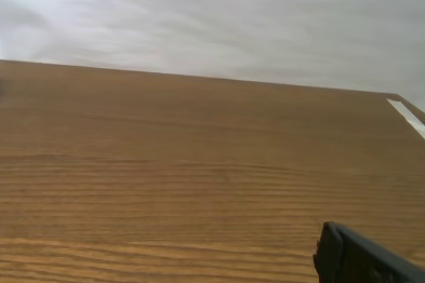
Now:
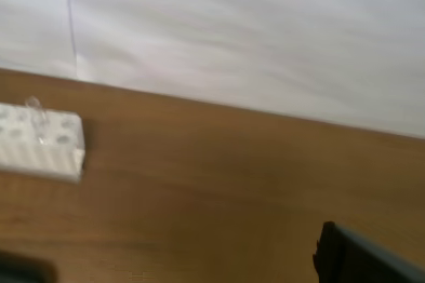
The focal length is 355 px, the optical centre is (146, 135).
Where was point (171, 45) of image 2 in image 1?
[78, 0]
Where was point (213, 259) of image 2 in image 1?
[141, 164]
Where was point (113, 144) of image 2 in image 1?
[23, 91]
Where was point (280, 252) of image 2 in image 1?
[213, 156]
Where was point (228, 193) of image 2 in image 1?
[151, 120]
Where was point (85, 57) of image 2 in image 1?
out of view
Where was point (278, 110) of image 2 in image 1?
[190, 71]
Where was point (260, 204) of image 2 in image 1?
[185, 126]
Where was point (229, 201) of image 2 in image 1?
[153, 125]
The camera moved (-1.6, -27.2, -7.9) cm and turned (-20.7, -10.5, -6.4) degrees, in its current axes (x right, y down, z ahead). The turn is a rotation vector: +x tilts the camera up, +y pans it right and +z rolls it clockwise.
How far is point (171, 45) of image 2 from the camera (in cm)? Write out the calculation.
In image 1: (78, 0)
Lens distortion: small
Corrected for the turn = (78, 0) rotated by (20.7, 10.5, 6.4) degrees = (163, -180)
Disparity in y = -180 - 45 = -225 px
Pixels from centre = -180 - 135 = -315 px
Depth = (focal length * move down - pixels from centre * move ahead) / disparity = (355 * (-27.2) - (-315) * (-7.9)) / (-225) = (-9656 - 2488.5) / (-225) = -12144.5 / (-225) = 54.0 cm
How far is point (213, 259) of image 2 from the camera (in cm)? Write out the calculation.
In image 1: (141, 164)
Lens distortion: small
Corrected for the turn = (141, 164) rotated by (20.7, 10.5, 6.4) degrees = (212, 35)
Disparity in y = 35 - 259 = -224 px
Pixels from centre = 35 - 135 = -100 px
Depth = (focal length * move down - pixels from centre * move ahead) / disparity = (355 * (-27.2) - (-100) * (-7.9)) / (-224) = (-9656 - 790) / (-224) = -10446 / (-224) = 46.6 cm
